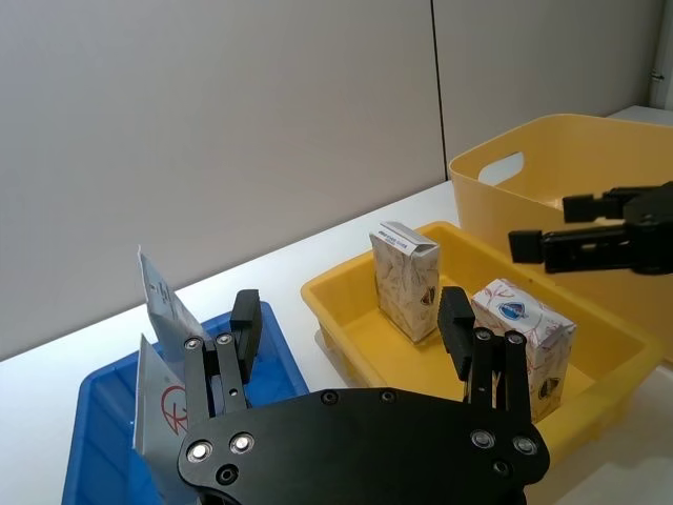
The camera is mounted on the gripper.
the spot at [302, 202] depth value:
24.4 inches
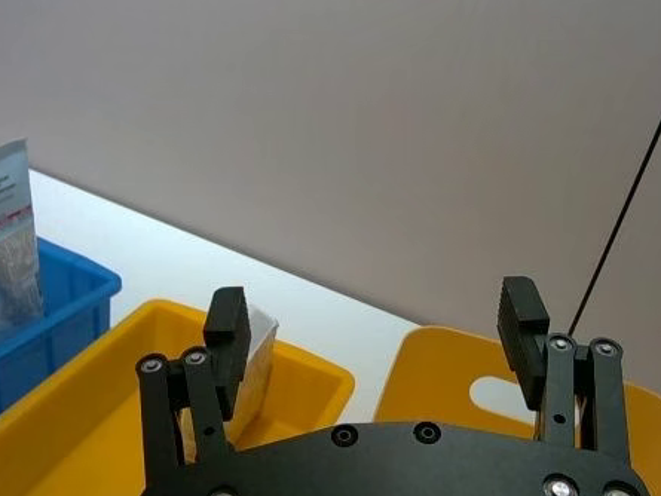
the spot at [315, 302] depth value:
25.0 inches
